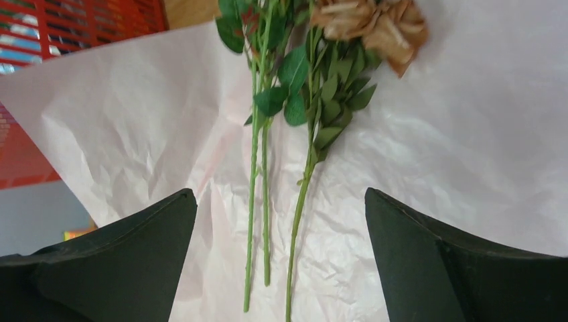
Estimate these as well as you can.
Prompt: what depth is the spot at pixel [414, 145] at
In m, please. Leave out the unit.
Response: 0.216

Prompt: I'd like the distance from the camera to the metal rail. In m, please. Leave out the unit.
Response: no metal rail in view

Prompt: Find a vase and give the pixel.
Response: not in frame

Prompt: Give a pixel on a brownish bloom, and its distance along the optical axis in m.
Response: [375, 23], 0.193m

